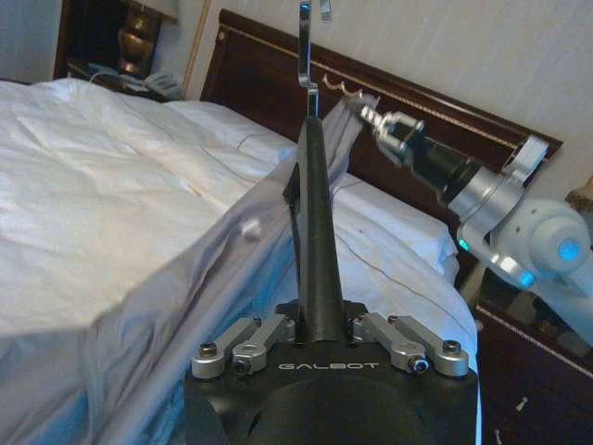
Operator: Quick one: depth of the spot at (26, 155)?
Robot: 0.91 meters
Operator: Quick one: depth of the spot at (275, 151)?
Robot: 1.76 meters
Operator: Quick one: depth of the spot at (35, 146)?
Robot: 0.98 meters
Operator: Quick one: depth of the spot at (344, 46)?
Robot: 1.92 meters
